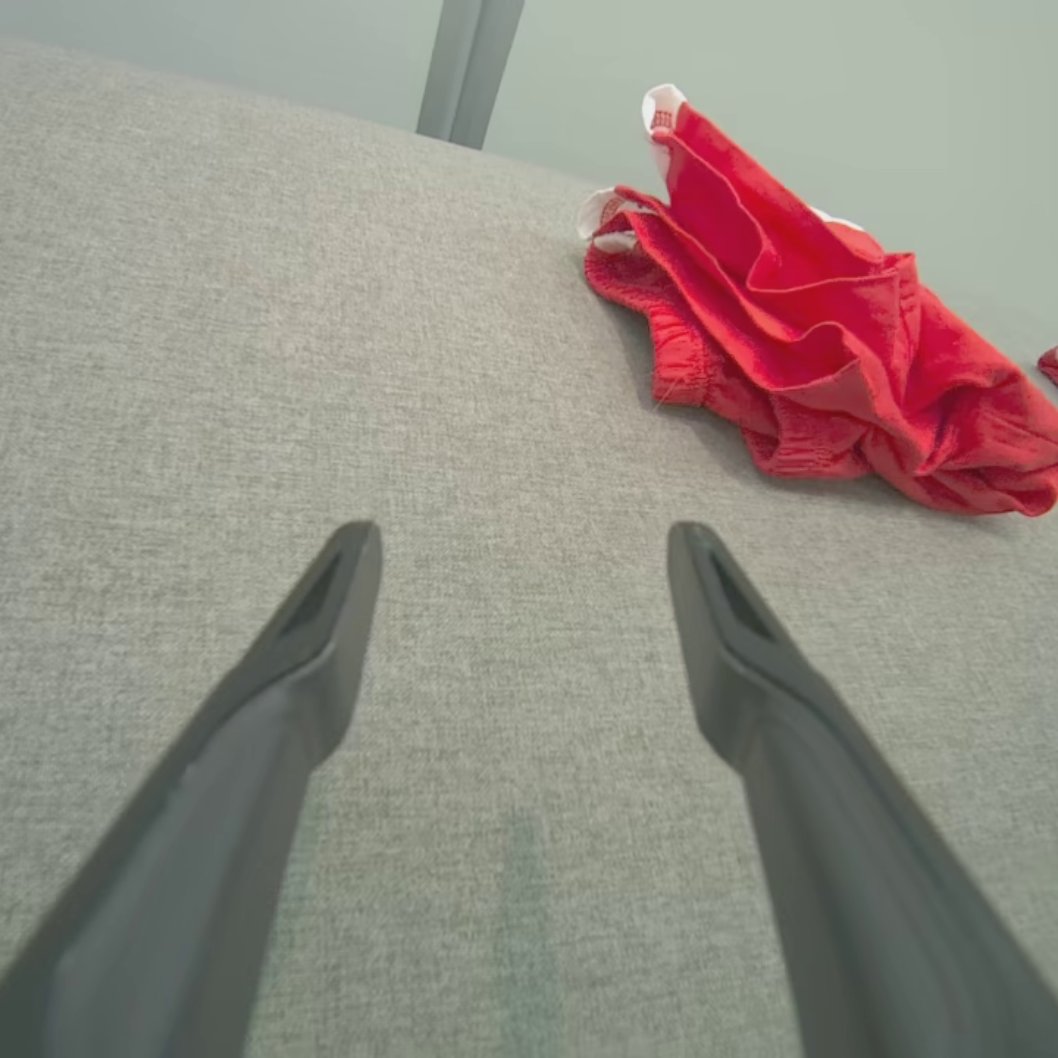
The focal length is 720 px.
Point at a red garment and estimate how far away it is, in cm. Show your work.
Location: (805, 335)
Edge pixels: (748, 444), (883, 252)
Size in the image = √((883 − 748)² + (444 − 252)²) = 235 px
Real size ≈ 7.6 cm
Depth = focal length × real size ÷ size in the image = 720 × 7.6 ÷ 235 = 23.3 cm
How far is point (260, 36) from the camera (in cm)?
58.1
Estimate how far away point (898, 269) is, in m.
0.229
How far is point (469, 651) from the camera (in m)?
0.165
